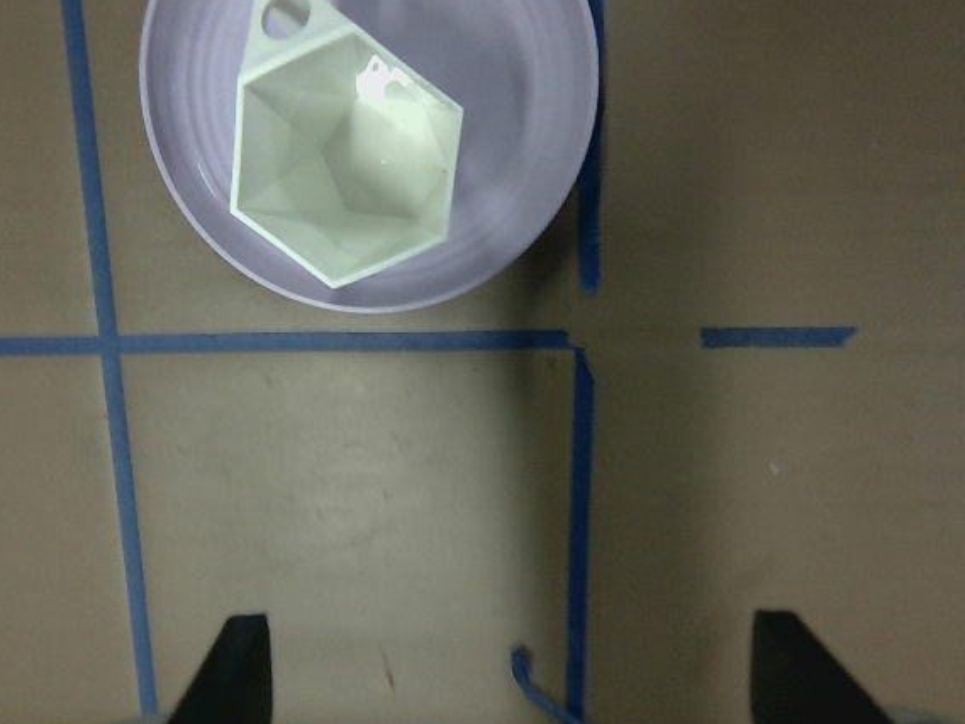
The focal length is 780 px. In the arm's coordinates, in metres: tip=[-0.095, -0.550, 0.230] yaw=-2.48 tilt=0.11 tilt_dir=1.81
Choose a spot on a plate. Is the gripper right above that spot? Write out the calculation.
Plate: pixel (543, 82)
Spot straight below the gripper: (500, 356)
Error right in the picture ~ 0.018 m
Error up in the picture ~ 0.129 m
Picture right, in the arm's axes = (cos(yaw), sin(yaw)) = (cos(-2.48), sin(-2.48)) = (-0.789, -0.614)
Picture up, in the arm's axes = (-sin(yaw), cos(yaw)) = (0.614, -0.789)
Move = error right * picture right + error up * picture up = 0.018 * (-0.789, -0.614) + 0.129 * (0.614, -0.789) = (0.065, -0.113) m
Target = tip + move = (-0.095, -0.550) + (0.065, -0.113) = (-0.030, -0.663) m
Length of the move = sqrt(0.065**2 + (-0.113)**2) = 0.130 m
Lined up (within 0.02 m)? 0.130 >= 0.02, so no
